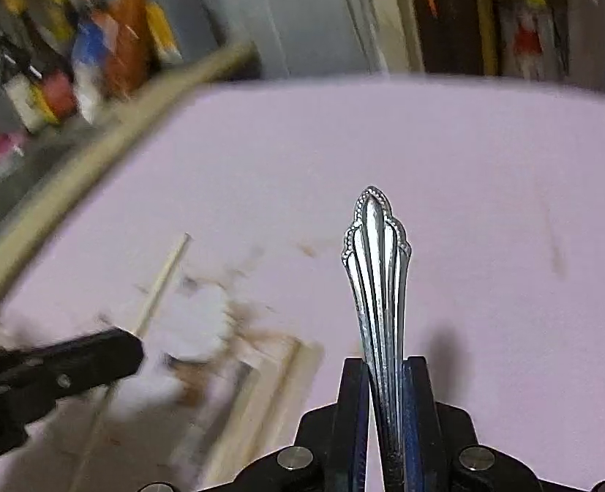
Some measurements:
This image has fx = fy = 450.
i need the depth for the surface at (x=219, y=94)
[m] 0.494
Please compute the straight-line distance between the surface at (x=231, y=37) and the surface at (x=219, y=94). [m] 0.272
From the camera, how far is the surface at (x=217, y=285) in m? 0.264
